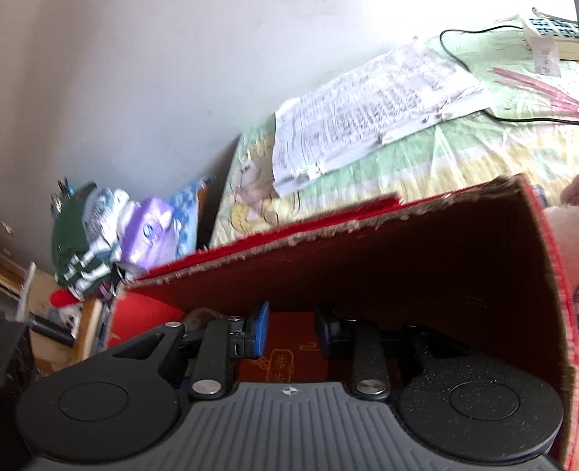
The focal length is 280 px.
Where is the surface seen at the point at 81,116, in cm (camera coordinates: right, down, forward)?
(-49.3, -28.4, 48.2)

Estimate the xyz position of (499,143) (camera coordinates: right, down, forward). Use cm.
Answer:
(20.8, -9.1, 20.8)

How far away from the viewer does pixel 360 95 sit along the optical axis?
0.345 metres

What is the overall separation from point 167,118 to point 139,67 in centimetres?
13.4

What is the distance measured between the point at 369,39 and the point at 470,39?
0.567 ft

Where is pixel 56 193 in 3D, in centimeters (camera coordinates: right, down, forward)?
(-79.0, -14.3, 69.2)

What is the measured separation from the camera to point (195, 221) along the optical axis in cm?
49.9

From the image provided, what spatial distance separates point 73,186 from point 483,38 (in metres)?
1.073

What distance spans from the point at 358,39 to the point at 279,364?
470mm

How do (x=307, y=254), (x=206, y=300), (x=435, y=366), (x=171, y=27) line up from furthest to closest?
(x=171, y=27), (x=206, y=300), (x=307, y=254), (x=435, y=366)

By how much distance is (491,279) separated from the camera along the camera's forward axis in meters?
0.136

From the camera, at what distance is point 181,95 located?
0.470 metres

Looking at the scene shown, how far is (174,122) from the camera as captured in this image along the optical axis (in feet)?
1.722

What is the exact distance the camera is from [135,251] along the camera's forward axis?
1.562ft

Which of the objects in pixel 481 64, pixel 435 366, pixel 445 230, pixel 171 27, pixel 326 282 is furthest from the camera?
pixel 171 27

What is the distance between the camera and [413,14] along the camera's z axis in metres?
0.311

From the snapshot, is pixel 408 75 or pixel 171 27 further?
pixel 171 27

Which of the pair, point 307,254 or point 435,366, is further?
point 307,254

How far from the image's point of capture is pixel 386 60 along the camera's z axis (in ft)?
1.177

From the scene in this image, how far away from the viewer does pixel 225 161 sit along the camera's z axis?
60.9 cm

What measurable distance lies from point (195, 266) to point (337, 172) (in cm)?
21.4

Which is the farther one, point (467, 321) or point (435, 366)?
point (467, 321)

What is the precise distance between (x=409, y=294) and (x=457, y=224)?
0.260 feet
